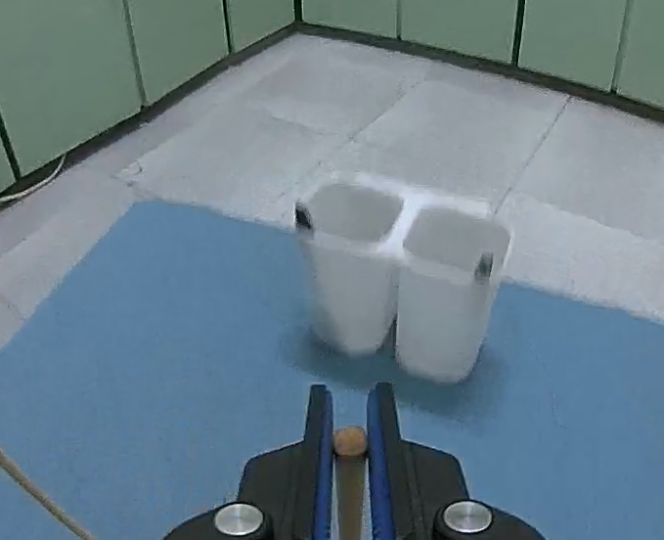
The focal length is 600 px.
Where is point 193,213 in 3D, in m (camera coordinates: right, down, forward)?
(-0.149, -0.060, 0.632)

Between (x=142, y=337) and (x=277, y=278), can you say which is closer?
(x=142, y=337)

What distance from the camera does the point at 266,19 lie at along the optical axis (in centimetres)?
218.0

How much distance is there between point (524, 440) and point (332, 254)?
19.9cm

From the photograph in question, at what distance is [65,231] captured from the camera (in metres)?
1.437

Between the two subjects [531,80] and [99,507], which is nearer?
[99,507]

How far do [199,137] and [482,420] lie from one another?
4.957ft

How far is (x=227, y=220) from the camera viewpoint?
0.620m

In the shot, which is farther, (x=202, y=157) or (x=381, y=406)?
(x=202, y=157)

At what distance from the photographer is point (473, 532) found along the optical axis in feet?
0.243

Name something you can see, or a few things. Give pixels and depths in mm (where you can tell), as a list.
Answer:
- plain wooden chopstick (349, 512)
- white two-compartment holder (403, 287): 412 mm
- blue mat (173, 365): 482 mm

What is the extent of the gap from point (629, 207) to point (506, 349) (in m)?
1.170

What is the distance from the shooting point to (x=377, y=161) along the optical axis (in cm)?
161.8

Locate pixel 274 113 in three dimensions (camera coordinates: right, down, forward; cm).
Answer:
(-18.4, -49.2, 185.0)

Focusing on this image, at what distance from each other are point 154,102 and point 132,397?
1.594m

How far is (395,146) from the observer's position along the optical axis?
1674 mm

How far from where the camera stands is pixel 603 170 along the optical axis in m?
1.571

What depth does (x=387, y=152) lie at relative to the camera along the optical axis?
1.655 m
